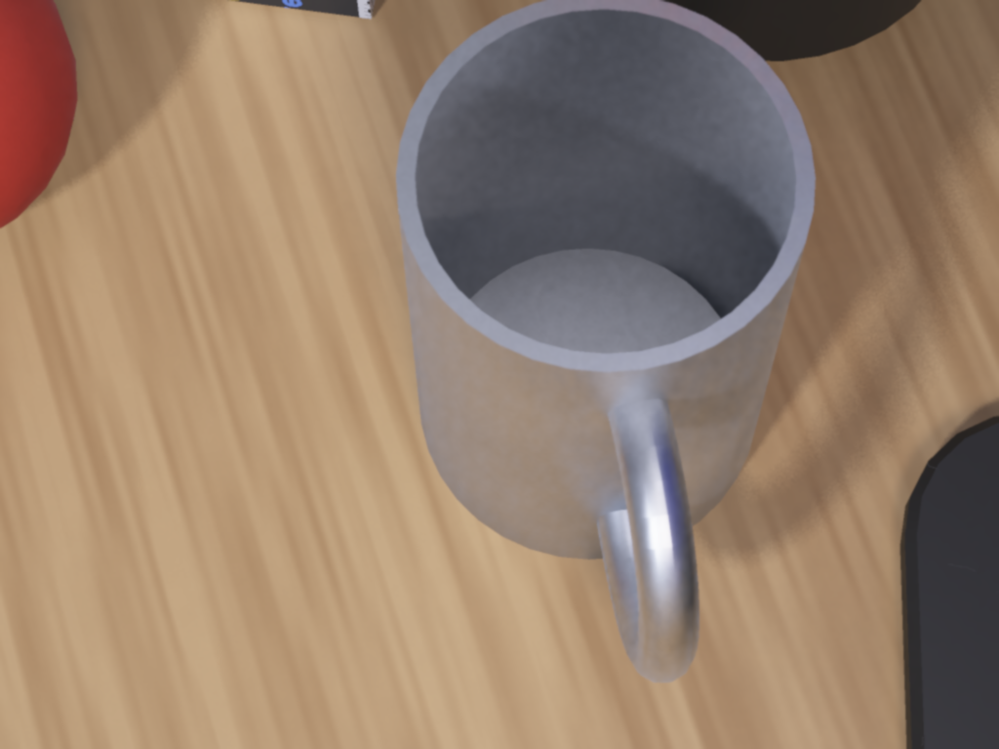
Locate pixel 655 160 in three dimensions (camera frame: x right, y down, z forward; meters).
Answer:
(0.028, -0.039, 0.439)

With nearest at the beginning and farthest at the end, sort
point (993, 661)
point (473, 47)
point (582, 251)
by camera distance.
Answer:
point (473, 47)
point (993, 661)
point (582, 251)

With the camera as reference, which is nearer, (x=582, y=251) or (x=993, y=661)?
(x=993, y=661)

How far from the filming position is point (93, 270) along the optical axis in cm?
48.4

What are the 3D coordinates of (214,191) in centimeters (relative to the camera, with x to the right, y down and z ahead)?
(-5.7, -3.7, 49.1)

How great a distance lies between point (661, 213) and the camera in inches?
18.02

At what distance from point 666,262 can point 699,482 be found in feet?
0.185

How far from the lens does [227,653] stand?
456mm

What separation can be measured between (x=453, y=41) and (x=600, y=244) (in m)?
0.057

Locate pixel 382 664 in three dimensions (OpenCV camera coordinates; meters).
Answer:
(-0.022, 0.054, 0.455)

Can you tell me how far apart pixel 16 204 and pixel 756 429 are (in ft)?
0.484

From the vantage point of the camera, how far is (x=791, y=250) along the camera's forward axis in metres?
0.377

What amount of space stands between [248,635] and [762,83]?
0.148 m

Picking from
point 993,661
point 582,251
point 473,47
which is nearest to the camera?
point 473,47

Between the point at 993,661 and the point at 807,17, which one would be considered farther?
the point at 807,17

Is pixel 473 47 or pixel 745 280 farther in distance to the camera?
pixel 745 280

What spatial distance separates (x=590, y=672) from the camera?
45.4 centimetres

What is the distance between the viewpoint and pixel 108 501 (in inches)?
18.39

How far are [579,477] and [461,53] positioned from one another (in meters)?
0.077

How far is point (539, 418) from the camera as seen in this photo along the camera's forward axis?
1.295ft

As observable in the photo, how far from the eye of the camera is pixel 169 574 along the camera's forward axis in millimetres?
462

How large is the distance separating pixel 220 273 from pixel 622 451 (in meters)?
0.131

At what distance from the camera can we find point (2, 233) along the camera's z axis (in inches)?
19.19
